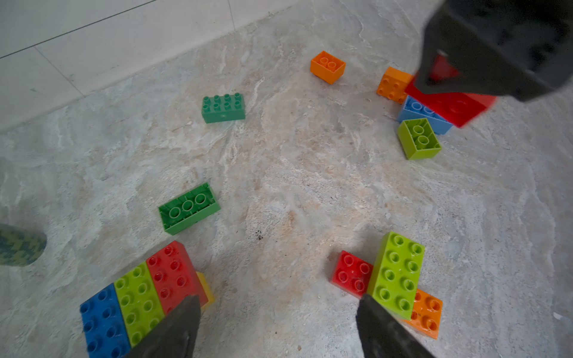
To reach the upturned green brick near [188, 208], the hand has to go left.
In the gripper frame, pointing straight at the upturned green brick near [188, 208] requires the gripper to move down.
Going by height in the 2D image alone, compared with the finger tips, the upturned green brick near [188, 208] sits higher.
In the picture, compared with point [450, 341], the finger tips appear higher.
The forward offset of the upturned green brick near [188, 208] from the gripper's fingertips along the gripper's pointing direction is 14.1 centimetres.
